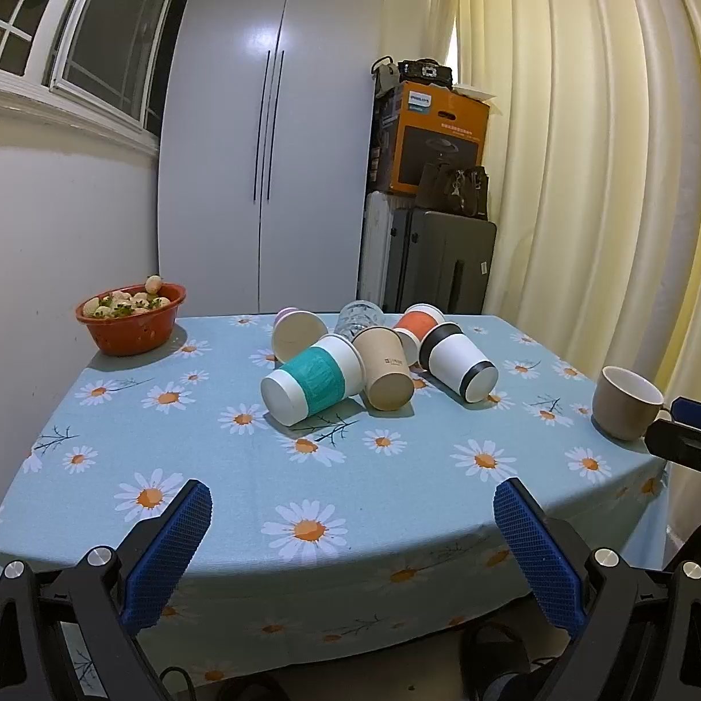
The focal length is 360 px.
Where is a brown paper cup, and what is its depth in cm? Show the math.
Location: (384, 368)
Edge pixels: (364, 372), (407, 364)
Apparent size = √((407 − 364)² + (372 − 364)²) = 44 px
Physical size ≈ 4.7 cm
Distance = focal length × physical size / apparent size = 360 × 4.7 / 44 = 38.5 cm
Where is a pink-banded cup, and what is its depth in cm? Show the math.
Location: (297, 335)
Edge pixels: (271, 345), (315, 314)
Apparent size = √((315 − 271)² + (345 − 314)²) = 54 px
Physical size ≈ 6.8 cm
Distance = focal length × physical size / apparent size = 360 × 6.8 / 54 = 45.3 cm
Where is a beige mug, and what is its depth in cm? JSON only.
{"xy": [625, 403], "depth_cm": 33.2}
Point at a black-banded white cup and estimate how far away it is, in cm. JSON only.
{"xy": [458, 359], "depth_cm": 40.9}
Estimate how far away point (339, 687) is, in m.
0.42
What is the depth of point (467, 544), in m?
0.25
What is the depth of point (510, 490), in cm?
9.6
